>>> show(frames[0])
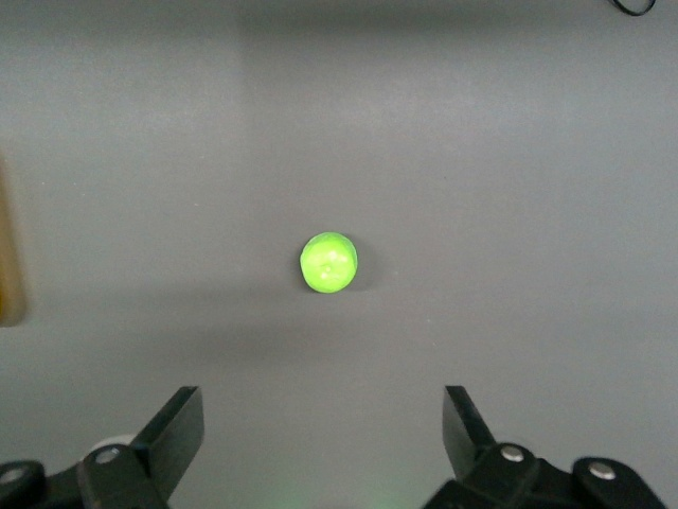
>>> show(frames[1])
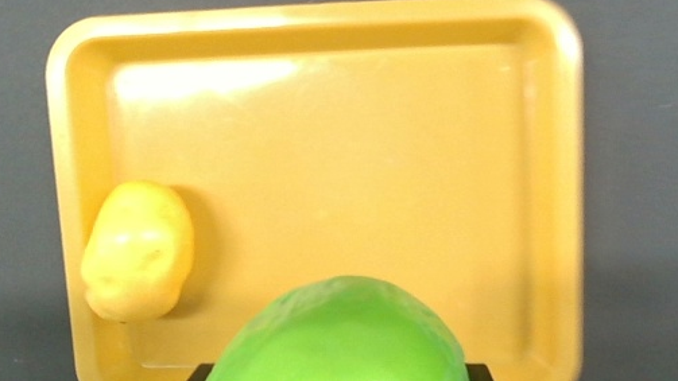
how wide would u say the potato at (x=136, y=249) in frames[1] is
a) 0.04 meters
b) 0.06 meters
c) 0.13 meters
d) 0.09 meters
b

